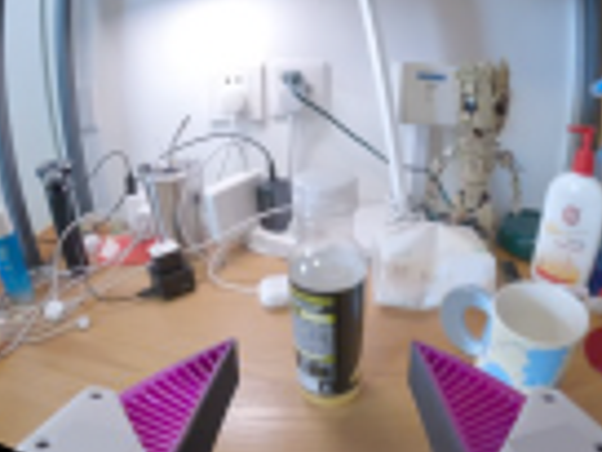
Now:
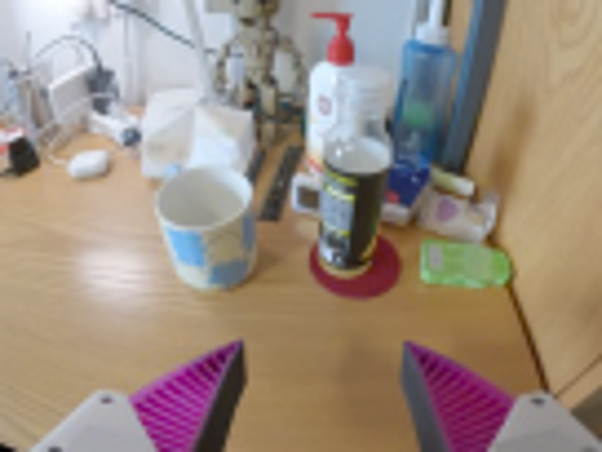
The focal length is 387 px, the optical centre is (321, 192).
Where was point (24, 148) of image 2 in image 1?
[177, 265]
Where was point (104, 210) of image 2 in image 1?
hidden
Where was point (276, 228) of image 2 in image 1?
hidden
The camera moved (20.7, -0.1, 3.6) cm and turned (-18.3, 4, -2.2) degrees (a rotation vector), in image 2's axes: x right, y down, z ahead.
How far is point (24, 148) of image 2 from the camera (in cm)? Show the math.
Same point in image 1: (177, 265)
Lens distortion: too large to triangulate
Depth ≈ 43.6 cm
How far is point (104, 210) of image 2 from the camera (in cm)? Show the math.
Same point in image 1: hidden, so can't triangulate
Depth ≈ 39.1 cm
